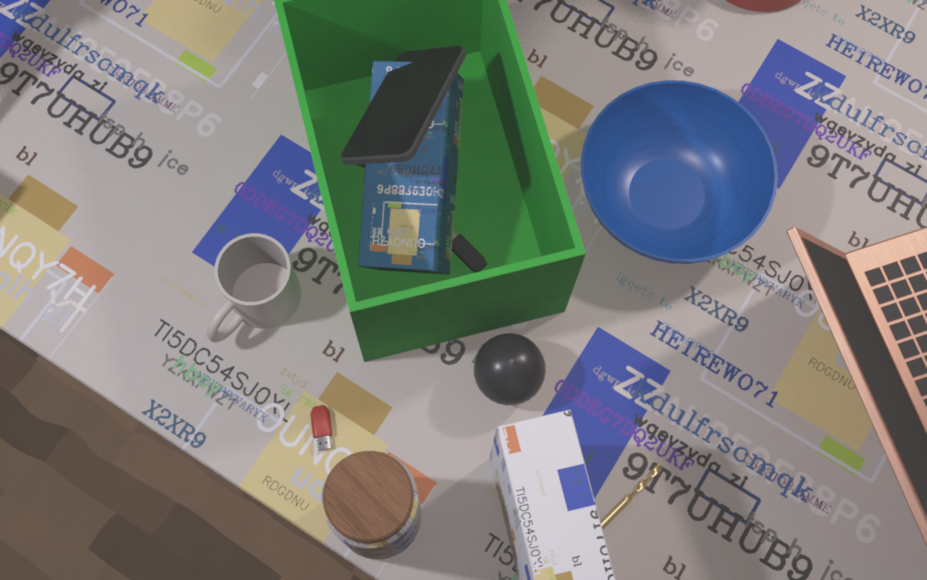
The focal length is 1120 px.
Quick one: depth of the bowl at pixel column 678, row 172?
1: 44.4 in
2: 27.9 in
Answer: 1
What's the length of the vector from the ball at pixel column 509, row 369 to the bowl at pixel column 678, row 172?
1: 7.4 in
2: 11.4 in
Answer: 2
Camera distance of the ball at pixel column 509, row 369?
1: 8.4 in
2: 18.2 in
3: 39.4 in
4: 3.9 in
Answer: 3
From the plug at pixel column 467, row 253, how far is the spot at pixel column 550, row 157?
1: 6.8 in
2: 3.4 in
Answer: 1
